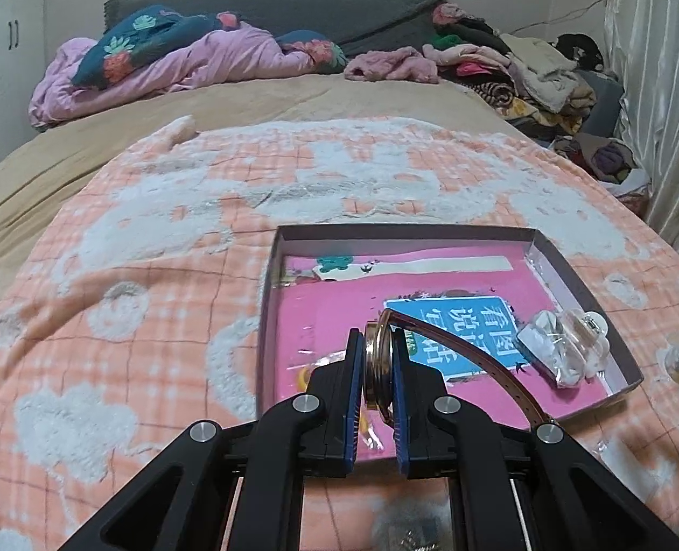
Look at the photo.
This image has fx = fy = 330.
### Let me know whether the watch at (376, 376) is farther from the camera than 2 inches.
yes

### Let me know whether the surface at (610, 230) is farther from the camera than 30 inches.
no

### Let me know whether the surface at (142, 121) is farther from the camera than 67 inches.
no

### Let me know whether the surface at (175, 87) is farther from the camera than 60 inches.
no

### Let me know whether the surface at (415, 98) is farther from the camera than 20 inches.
yes

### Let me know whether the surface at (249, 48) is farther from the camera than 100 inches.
no

